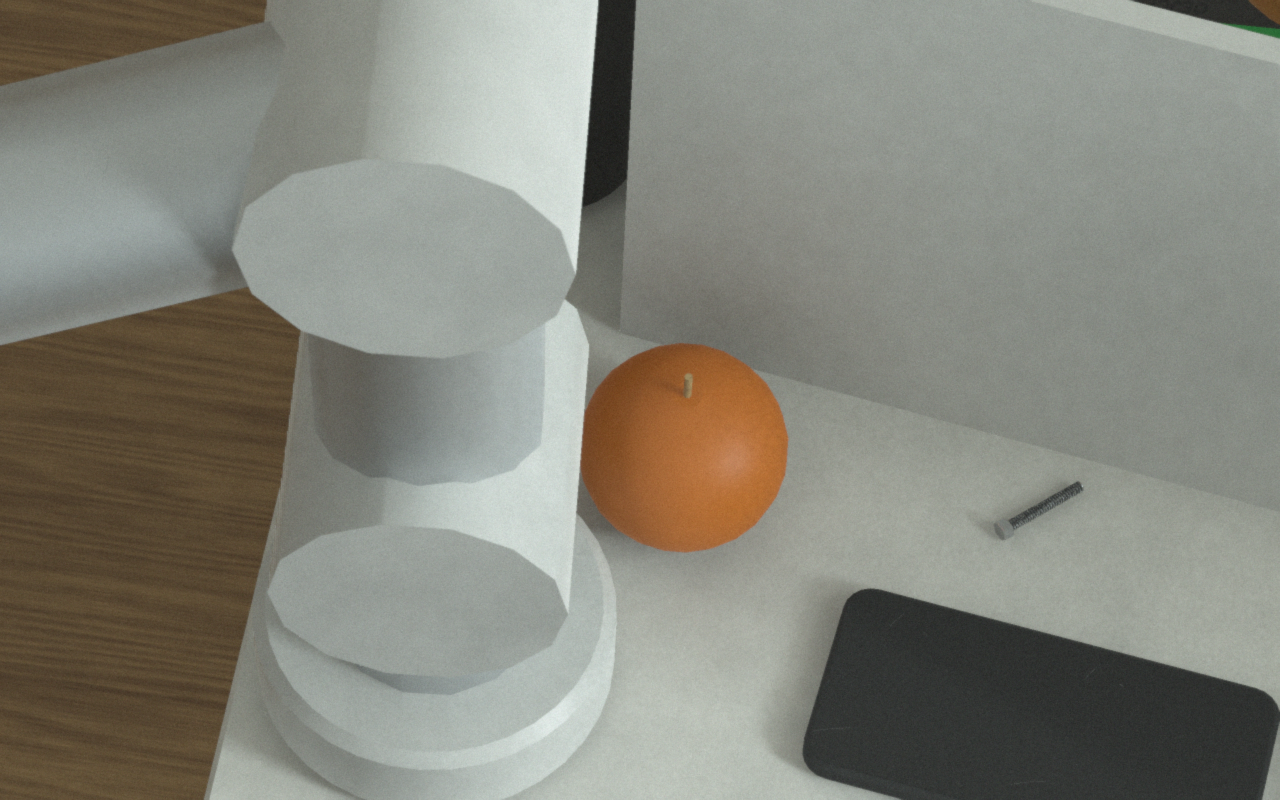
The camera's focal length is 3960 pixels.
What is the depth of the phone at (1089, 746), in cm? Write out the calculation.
Real span ≈ 14.1 cm
Opposite edges: (822, 676), (1263, 792)
Span in pixels = sqrt((1263 - 822)^2 + (792 - 676)^2) = 456 px
Distance = focal length * real span / span in pixels = 3960 * 14.1 / 456 = 122.4 cm
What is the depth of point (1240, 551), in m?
1.280
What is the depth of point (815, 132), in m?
1.198
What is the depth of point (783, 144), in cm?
120.8
